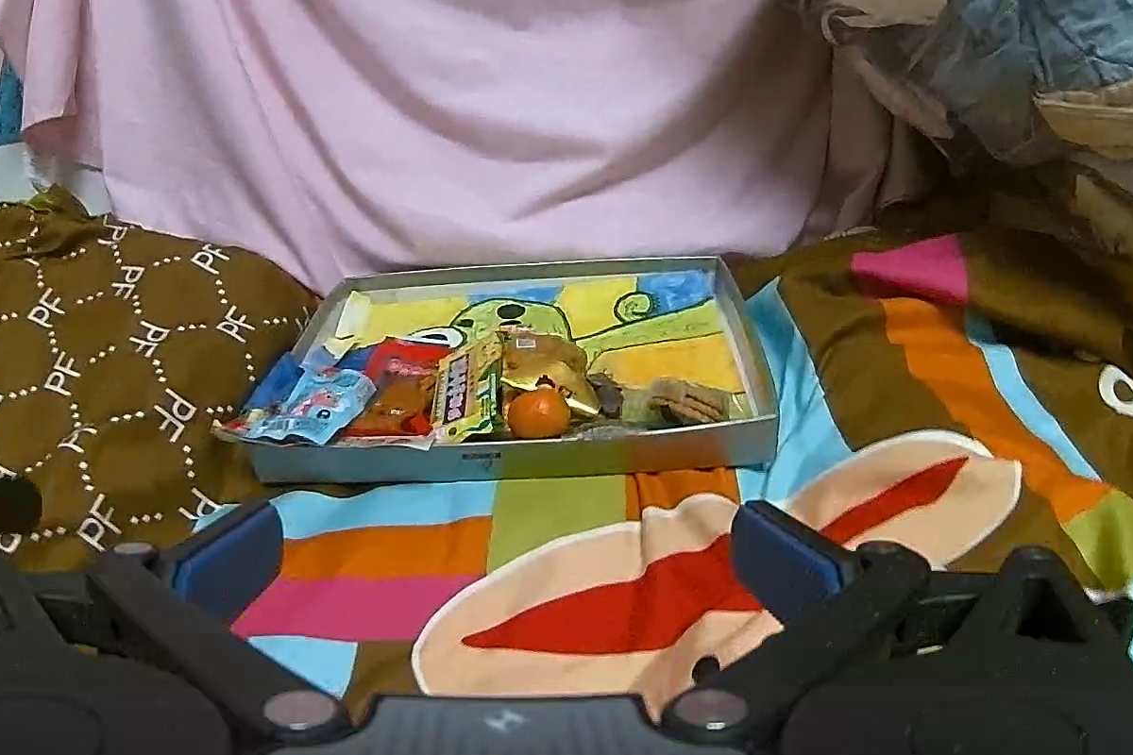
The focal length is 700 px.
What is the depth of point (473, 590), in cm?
36.7
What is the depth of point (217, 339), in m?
0.499
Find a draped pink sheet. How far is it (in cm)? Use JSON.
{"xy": [408, 13], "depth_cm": 62.6}
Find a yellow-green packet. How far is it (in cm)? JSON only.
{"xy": [469, 400], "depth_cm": 44.7}
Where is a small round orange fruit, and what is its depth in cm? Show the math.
Pixel: (537, 414)
Endpoints: (509, 429), (566, 402)
Size in the image = sqrt((566 - 509)^2 + (429 - 402)^2) = 63 px
Actual size ≈ 3.7 cm
Distance from the camera = focal length * actual size / size in the image = 700 * 3.7 / 63 = 41.1 cm
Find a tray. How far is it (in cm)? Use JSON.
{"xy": [738, 336], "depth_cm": 52.8}
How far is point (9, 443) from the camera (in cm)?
39.9
